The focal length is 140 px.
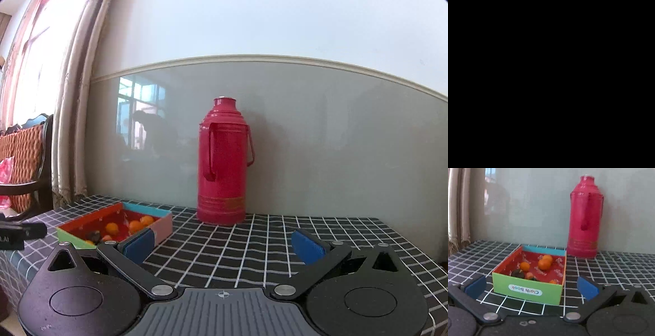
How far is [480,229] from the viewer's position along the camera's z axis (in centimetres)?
76.0

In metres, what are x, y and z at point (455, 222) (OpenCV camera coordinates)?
(-0.515, -0.155, 0.613)

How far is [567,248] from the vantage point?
0.66 metres

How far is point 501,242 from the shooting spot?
733mm

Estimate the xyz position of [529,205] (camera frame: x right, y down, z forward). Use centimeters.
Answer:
(-11.2, -24.3, 70.8)

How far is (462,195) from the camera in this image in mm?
605

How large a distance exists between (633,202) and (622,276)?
462mm

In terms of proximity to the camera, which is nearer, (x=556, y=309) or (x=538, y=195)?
(x=556, y=309)

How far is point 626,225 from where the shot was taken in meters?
0.70

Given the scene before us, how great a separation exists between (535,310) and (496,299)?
0.312ft

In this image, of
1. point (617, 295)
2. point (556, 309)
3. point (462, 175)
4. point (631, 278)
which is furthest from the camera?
point (462, 175)

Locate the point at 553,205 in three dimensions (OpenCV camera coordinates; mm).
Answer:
(13, -242, 699)

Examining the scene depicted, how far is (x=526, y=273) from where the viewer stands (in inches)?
15.62

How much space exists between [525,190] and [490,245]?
343 millimetres

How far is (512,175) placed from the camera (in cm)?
66.3

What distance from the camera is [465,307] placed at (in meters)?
0.06

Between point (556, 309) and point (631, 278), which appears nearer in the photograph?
point (556, 309)

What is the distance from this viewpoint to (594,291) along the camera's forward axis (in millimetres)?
104

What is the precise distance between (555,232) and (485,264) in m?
0.41

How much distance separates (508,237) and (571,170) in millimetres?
513

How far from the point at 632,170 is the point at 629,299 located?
837mm

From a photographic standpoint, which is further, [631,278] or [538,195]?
[538,195]

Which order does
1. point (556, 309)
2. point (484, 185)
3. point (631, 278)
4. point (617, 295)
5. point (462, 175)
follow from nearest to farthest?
point (617, 295)
point (556, 309)
point (631, 278)
point (462, 175)
point (484, 185)
